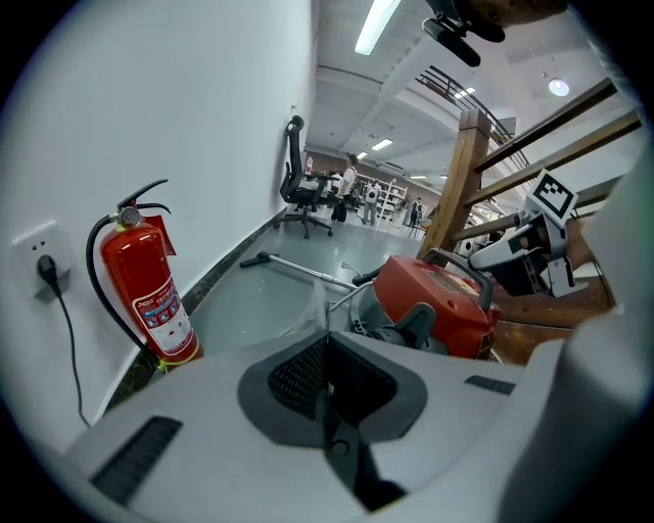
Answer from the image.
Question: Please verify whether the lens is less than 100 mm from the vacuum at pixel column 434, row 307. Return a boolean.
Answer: false

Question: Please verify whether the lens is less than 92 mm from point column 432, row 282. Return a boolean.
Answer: false

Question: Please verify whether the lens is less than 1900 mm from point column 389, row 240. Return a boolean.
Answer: false

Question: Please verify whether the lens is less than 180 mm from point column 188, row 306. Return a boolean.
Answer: false

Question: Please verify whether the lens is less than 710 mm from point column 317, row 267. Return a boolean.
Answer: false

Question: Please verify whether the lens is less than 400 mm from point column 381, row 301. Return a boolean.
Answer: true

